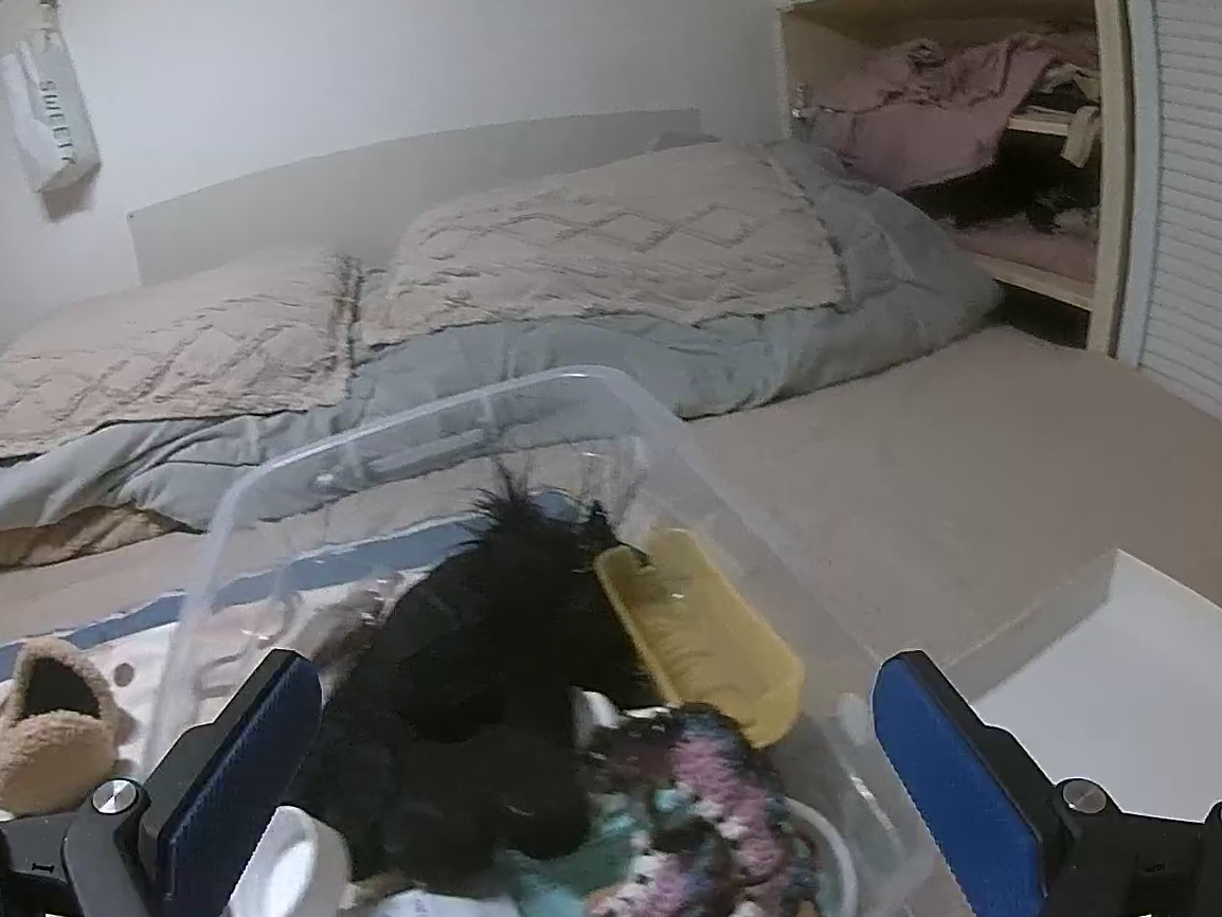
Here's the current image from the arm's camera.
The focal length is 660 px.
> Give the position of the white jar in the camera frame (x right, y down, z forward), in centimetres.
-10.4, 13.7, 17.2
